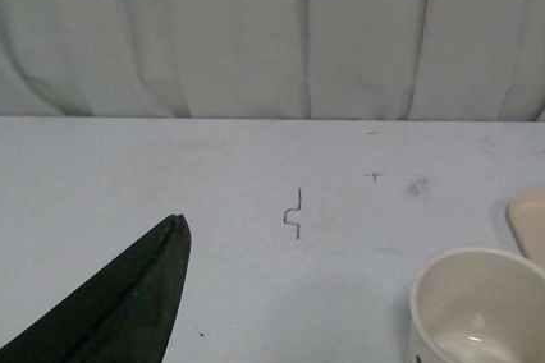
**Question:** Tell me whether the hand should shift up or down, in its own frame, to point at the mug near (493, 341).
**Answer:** down

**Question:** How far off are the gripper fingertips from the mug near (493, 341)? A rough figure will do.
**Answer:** 32 cm

